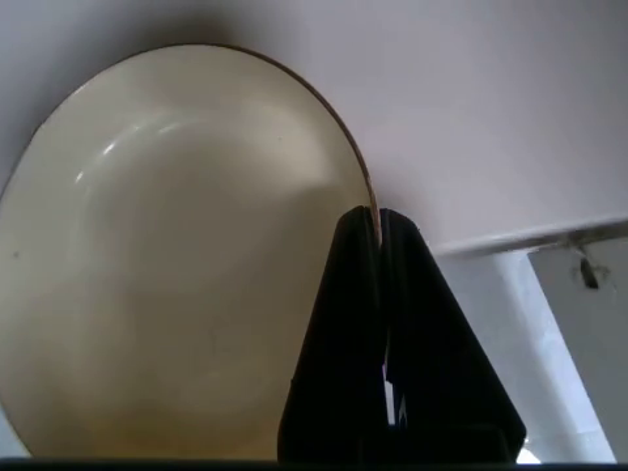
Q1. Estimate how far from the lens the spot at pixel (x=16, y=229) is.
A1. About 18.1cm.

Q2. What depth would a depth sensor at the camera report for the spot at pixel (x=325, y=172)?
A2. About 17.1cm.

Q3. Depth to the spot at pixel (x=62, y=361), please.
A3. About 18.1cm.

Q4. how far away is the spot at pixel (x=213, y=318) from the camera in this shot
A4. About 19.0cm.

